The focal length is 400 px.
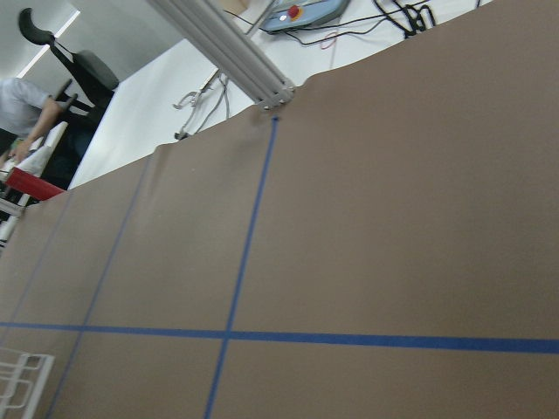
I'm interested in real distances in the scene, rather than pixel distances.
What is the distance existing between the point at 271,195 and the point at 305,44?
49.5cm

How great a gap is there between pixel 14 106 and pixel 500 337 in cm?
285.7

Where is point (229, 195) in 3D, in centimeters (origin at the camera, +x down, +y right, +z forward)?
(-2.0, -8.2, 65.3)

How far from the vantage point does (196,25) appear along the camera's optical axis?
21.72 inches

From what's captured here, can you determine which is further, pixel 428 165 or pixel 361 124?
pixel 361 124

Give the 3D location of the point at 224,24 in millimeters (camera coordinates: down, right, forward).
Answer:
(-257, -77, 561)

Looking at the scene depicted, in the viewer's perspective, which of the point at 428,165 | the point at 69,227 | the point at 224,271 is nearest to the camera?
the point at 428,165

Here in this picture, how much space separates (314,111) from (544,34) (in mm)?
297

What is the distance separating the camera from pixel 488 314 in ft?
1.095

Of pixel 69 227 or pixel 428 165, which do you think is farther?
pixel 69 227

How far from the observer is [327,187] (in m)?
0.518

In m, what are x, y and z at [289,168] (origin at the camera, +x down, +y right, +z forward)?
(-0.058, 0.014, 0.587)

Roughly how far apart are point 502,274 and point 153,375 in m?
0.471

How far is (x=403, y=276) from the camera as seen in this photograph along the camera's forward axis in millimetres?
397

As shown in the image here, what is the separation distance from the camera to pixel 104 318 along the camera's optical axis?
730mm

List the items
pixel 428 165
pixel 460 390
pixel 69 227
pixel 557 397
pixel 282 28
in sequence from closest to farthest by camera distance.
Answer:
pixel 557 397
pixel 460 390
pixel 428 165
pixel 282 28
pixel 69 227

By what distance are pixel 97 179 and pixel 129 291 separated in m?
0.488

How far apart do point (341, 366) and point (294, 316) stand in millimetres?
84

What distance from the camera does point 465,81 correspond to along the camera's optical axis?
455 millimetres

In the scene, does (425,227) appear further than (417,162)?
No

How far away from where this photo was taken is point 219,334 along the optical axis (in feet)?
1.719

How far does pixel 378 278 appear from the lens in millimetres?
414

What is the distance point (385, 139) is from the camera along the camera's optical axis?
49.2cm
